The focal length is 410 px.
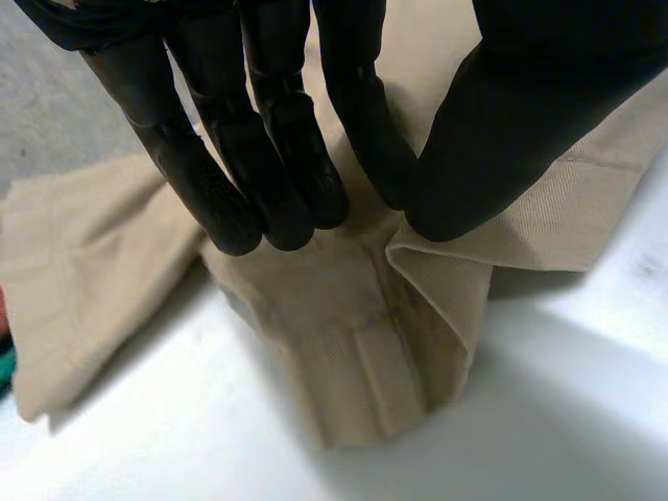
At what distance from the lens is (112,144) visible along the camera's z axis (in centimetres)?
61.6

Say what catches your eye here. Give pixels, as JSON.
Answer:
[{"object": "beige garment", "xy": [365, 356]}]

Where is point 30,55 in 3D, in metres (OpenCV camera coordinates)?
(-0.402, -0.262, 0.537)

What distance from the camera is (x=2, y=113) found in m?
0.54

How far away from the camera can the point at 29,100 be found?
55.0cm

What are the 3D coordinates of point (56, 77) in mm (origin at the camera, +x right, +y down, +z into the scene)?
(-383, -243, 558)

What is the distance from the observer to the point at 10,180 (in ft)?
1.85

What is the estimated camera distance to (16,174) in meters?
0.57

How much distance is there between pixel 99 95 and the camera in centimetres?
59.0

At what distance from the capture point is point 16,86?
0.54 meters

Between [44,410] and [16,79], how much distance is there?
20.45 inches

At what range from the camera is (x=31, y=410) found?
0.718 ft
